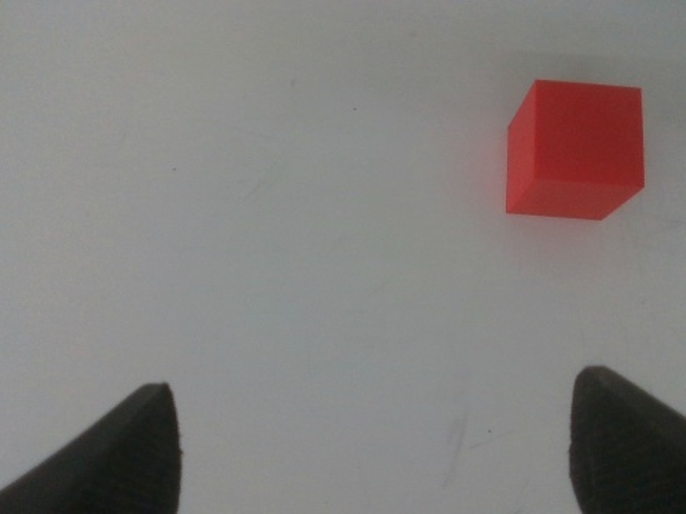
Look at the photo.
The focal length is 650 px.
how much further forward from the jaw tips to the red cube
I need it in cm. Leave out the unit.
18.6
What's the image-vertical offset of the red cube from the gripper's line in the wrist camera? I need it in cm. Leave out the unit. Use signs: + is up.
0.8
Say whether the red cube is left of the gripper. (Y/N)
N
